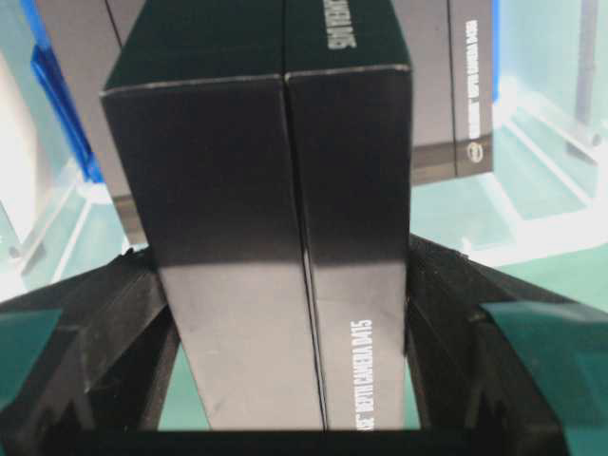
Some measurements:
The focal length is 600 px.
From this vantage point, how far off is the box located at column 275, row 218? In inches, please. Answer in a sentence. In camera coordinates, the box located at column 275, row 218 has a depth of 4.6 inches.
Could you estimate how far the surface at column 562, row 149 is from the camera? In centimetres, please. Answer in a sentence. The surface at column 562, row 149 has a depth from the camera of 33.4 centimetres.
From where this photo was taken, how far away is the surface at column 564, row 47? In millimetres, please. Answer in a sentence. Looking through the camera, the surface at column 564, row 47 is about 322 millimetres away.
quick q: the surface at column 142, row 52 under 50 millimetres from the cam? No
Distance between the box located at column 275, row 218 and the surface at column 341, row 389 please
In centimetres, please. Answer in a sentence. The surface at column 341, row 389 lies at a distance from the box located at column 275, row 218 of about 5.7 centimetres.
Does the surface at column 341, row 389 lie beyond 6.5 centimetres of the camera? Yes
